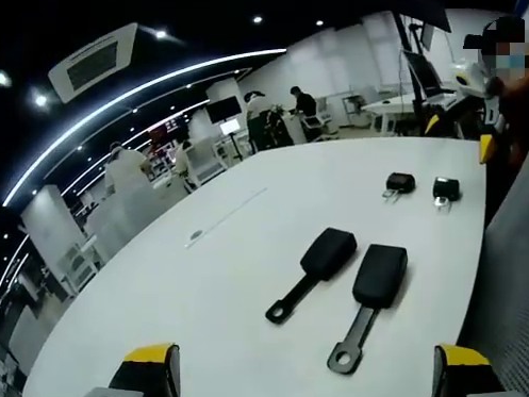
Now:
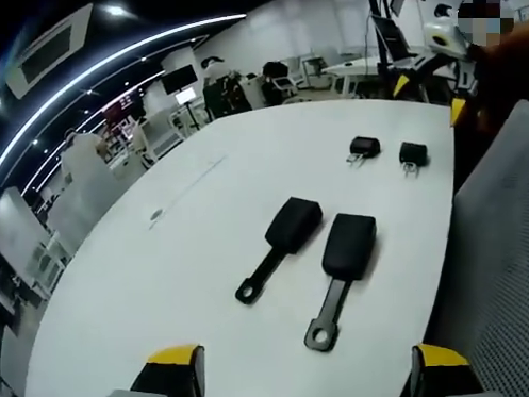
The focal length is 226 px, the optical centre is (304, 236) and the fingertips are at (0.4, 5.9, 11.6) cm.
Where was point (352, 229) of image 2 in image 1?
[384, 259]
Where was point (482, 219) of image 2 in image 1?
[510, 250]
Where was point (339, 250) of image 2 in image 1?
[369, 279]
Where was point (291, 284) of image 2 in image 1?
[321, 309]
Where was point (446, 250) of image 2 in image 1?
[475, 282]
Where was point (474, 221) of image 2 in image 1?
[503, 255]
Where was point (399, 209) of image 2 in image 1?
[430, 241]
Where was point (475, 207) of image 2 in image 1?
[504, 239]
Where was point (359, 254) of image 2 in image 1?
[389, 284]
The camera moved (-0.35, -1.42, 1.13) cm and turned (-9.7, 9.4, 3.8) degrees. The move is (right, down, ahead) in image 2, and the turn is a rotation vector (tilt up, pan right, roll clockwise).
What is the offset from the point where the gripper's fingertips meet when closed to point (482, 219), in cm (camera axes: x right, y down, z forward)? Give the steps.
Same point in image 1: (510, 250)
Lens distortion: too large to triangulate
Estimated depth: about 20.3 cm
Right of the camera: about 20.9 cm
Down from the camera: about -2.0 cm
Offset = (right, down, depth) - fingertips = (20.9, -2.0, 20.3) - (0.4, 5.9, 11.6) = (20.5, -7.9, 8.7) cm
Would the fingertips close on that exact spot? no
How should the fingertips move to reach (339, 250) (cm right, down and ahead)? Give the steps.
Same point in image 1: (369, 279)
Lens distortion: too large to triangulate
Estimated depth: about 24.1 cm
Right of the camera = (x - centre x) * depth / focal length = (339 - 304) * 24.1 / 226 = 3.7 cm
Down from the camera = (y - centre y) * depth / focal length = (250 - 236) * 24.1 / 226 = 1.5 cm
Offset = (right, down, depth) - fingertips = (3.7, 1.5, 24.1) - (0.4, 5.9, 11.6) = (3.3, -4.4, 12.5) cm
Would the fingertips close on that exact spot? no
